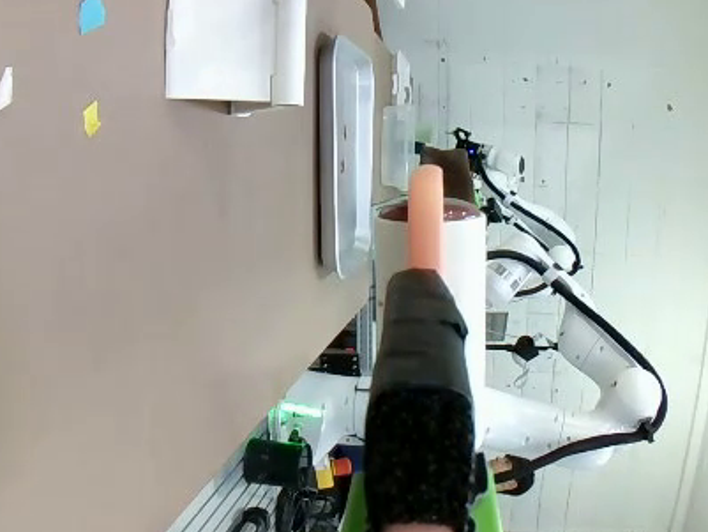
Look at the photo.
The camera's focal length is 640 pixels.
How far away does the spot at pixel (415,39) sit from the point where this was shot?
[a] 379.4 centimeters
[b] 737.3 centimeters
a

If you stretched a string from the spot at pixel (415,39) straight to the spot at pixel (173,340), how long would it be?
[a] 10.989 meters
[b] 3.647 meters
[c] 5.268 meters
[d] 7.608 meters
b

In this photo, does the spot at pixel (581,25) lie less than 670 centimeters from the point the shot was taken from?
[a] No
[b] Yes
b

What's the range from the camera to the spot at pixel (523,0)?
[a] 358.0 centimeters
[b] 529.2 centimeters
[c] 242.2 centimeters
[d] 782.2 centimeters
a

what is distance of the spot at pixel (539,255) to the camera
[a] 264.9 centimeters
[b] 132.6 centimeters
b

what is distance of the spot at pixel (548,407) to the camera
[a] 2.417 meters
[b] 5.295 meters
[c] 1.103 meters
c

